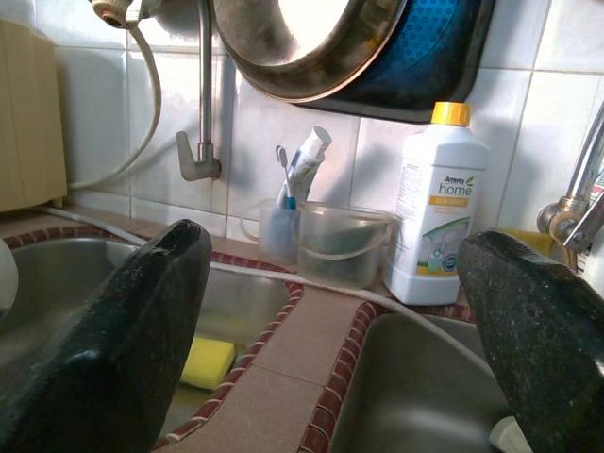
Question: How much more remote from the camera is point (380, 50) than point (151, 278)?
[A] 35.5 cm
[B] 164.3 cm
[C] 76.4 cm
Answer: [A] 35.5 cm

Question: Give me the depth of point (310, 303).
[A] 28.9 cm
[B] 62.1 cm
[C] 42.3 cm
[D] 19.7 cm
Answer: [C] 42.3 cm

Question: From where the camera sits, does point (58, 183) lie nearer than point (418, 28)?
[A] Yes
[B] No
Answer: [B] No

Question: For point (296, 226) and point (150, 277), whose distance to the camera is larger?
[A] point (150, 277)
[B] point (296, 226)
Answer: [B] point (296, 226)

